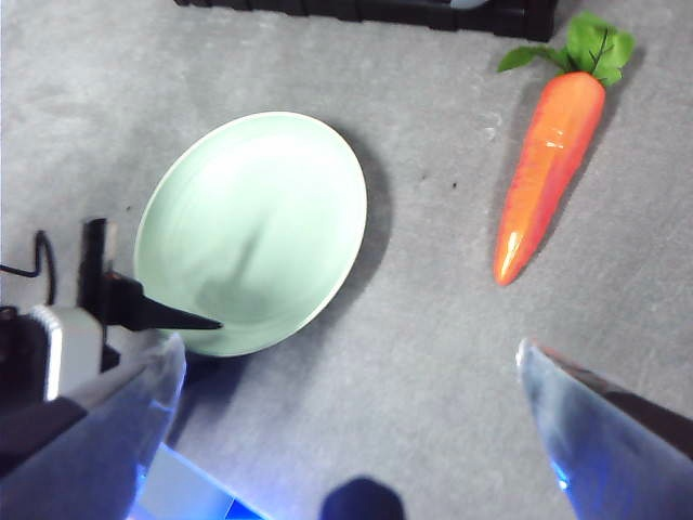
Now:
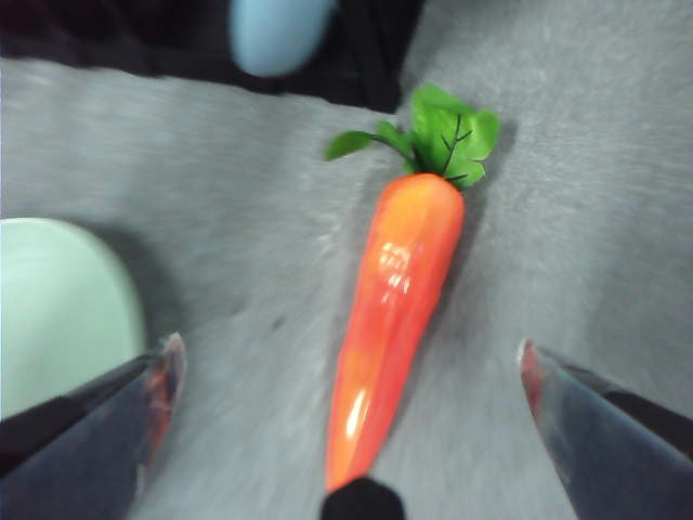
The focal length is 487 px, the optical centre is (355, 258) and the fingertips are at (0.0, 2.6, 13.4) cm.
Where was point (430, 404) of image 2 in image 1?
[568, 235]
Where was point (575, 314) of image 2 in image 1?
[683, 178]
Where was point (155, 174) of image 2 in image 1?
[360, 89]
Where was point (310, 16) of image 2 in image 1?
out of view
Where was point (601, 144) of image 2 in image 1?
out of view
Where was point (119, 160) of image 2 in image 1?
[332, 80]
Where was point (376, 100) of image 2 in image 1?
[533, 32]
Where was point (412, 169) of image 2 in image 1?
[566, 71]
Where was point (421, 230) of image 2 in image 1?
[573, 110]
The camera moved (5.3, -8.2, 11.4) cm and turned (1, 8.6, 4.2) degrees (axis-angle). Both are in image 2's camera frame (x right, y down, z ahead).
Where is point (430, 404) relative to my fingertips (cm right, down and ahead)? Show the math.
Same point in image 1: (568, 235)
Lens distortion: small
With the camera's turn undone = (568, 235) rotated by (-1, -8.6, -4.2) degrees = (484, 232)
Disparity in y = 232 - 404 = -172 px
Pixels from centre = 232 - 258 = -26 px
Depth = (focal length * move down - pixels from centre * move ahead) / disparity = (487 * (-8.2) - (-26) * 11.4) / (-172) = (-3993.4 - (-296.4)) / (-172) = -3697 / (-172) = 21.5 cm
Right of the camera = (x - centre x) * depth / focal length = (430 - 355) * 21.5 / 487 = 3.3 cm
Down from the camera = (y - centre y) * depth / focal length = (404 - 258) * 21.5 / 487 = 6.4 cm
From the fingertips = (right, down, depth) - fingertips = (3.3, 6.4, 21.5) - (0.0, 2.6, 13.4) = (3.3, 3.8, 8.1) cm
If I closed now, would that point be between the fingertips? no
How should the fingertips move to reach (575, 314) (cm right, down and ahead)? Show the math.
Same point in image 1: (683, 178)
Lens distortion: small
With the camera's turn undone = (683, 178) rotated by (-1, -8.6, -4.2) degrees = (579, 174)
Disparity in y = 174 - 314 = -140 px
Pixels from centre = 174 - 258 = -84 px
Depth = (focal length * move down - pixels from centre * move ahead) / disparity = (487 * (-8.2) - (-84) * 11.4) / (-140) = (-3993.4 - (-957.6)) / (-140) = -3035.8 / (-140) = 21.7 cm
Right of the camera = (x - centre x) * depth / focal length = (575 - 355) * 21.7 / 487 = 9.8 cm
Down from the camera = (y - centre y) * depth / focal length = (314 - 258) * 21.7 / 487 = 2.5 cm
From the fingertips = (right, down, depth) - fingertips = (9.8, 2.5, 21.7) - (0.0, 2.6, 13.4) = (9.8, -0.1, 8.3) cm
If I closed now, would that point be between the fingertips? no
